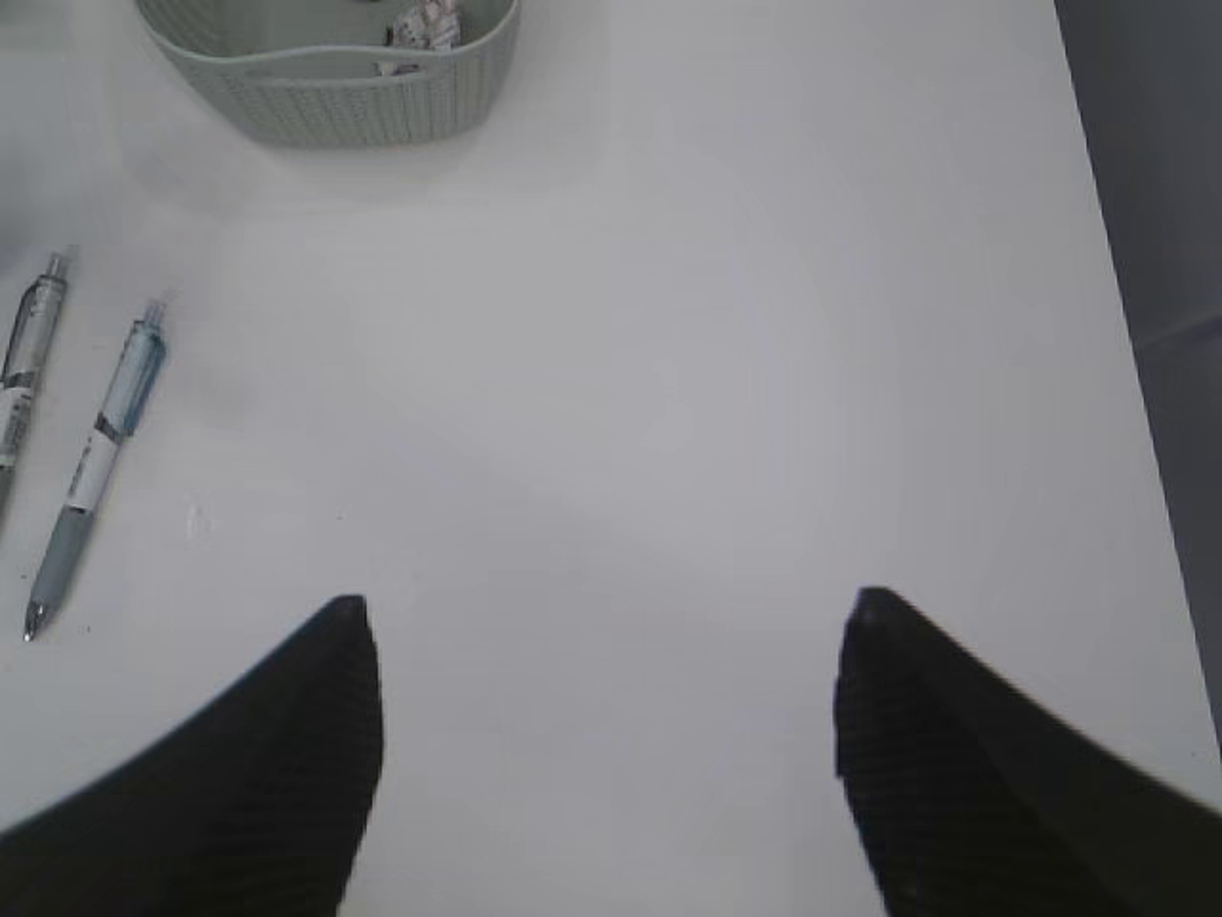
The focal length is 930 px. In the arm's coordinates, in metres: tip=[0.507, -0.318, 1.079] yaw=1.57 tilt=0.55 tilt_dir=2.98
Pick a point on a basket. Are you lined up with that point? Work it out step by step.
Basket: at (327, 86)
Going straight down, the gripper lands at: (532, 556)
Offset right in the image ≈ -0.082 m
Offset up in the image ≈ 0.186 m
Image right, in the arm's axes = (cos(yaw), sin(yaw)) = (cos(1.57), sin(1.57)) = (0.001, 1.000)
Image up, in the arm's axes = (-sin(yaw), cos(yaw)) = (-1.000, 0.001)
Move = offset right * image right + offset up * image up = -0.082 * (0.001, 1.000) + 0.186 * (-1.000, 0.001) = (-0.186, -0.082) m
New position = tip + move = (0.507, -0.318) + (-0.186, -0.082) = (0.321, -0.400) m
Distance to move = sqrt((-0.186)^2 + (-0.082)^2) = 0.203 m
Lined up (within 0.02 m)? 0.203 >= 0.02, so no
